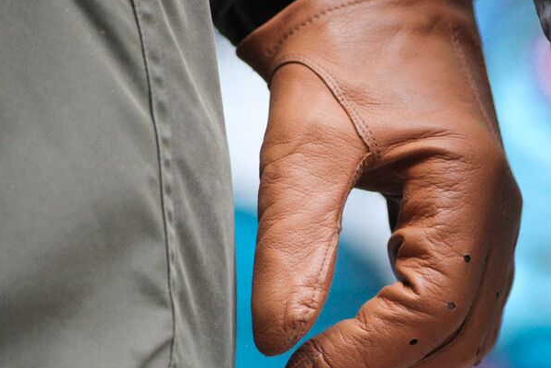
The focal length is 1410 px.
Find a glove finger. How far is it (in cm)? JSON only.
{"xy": [299, 206], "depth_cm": 56.2}
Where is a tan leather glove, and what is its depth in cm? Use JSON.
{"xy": [401, 147], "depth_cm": 57.7}
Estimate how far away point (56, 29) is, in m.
0.444
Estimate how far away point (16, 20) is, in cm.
44.1
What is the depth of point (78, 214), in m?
0.437
